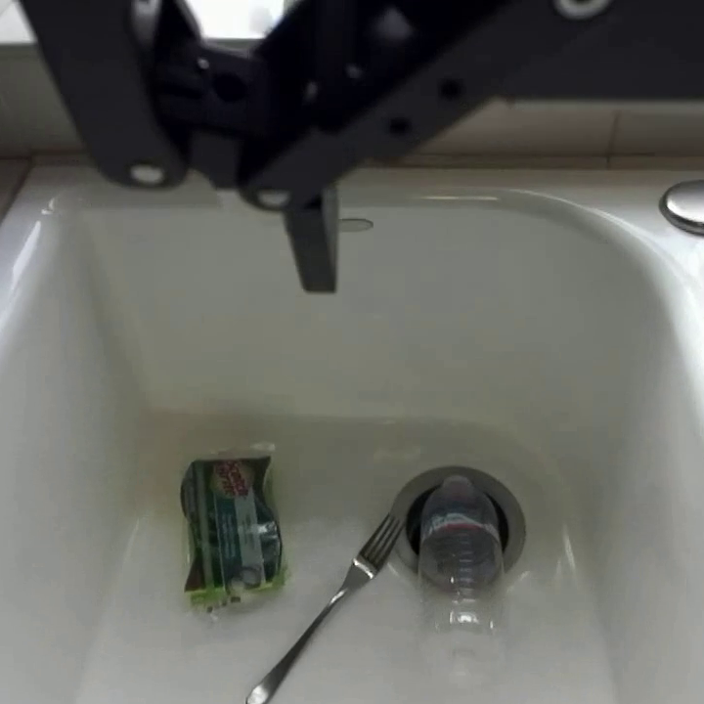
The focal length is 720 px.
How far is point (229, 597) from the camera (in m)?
0.373
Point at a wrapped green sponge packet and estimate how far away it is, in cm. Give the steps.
Position in the image: (233, 529)
Edge pixels: (187, 536), (279, 530)
Apparent size = sqrt((279 - 187)^2 + (536 - 530)^2) = 92 px
Real size: about 5.0 cm
Depth = focal length * real size / apparent size = 720 * 5.0 / 92 = 39.1 cm
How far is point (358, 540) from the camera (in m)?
0.403
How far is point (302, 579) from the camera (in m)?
0.388
